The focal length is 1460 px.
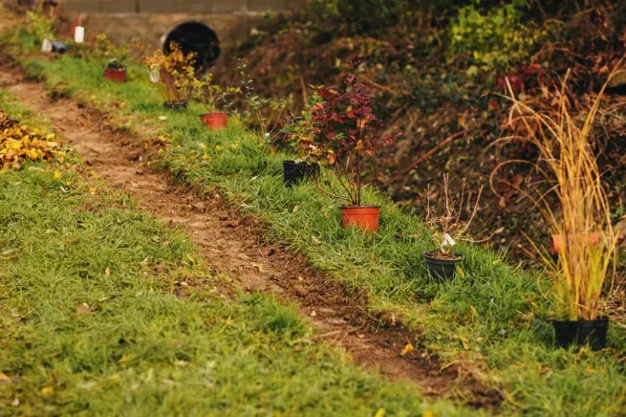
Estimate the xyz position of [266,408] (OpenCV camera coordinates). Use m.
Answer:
(-0.22, 0.96, 7.05)

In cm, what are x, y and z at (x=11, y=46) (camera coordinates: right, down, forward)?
(-546, -294, 2650)

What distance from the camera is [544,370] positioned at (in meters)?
8.18

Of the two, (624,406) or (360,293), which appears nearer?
(624,406)

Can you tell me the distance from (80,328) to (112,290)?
109 centimetres

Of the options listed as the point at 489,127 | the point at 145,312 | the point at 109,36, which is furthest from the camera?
the point at 109,36

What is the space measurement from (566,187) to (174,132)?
8.05 m

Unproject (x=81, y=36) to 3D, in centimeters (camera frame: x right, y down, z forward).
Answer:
(-404, -300, 2544)

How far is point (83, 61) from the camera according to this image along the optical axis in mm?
24297

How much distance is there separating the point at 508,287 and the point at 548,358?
1.65 metres

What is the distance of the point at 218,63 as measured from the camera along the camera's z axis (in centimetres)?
2744

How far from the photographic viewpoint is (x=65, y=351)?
796cm

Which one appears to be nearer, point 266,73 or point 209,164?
point 209,164

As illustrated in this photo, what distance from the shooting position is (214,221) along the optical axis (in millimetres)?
12477

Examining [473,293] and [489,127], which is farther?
[489,127]

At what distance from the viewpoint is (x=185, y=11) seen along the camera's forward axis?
2798 centimetres

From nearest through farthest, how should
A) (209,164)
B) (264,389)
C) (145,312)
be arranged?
(264,389) < (145,312) < (209,164)

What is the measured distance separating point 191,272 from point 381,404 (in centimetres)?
322

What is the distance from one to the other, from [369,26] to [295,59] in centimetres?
136

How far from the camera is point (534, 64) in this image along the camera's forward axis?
1791 centimetres

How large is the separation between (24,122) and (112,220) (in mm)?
5672

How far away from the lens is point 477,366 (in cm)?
830

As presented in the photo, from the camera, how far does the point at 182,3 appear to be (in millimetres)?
27922
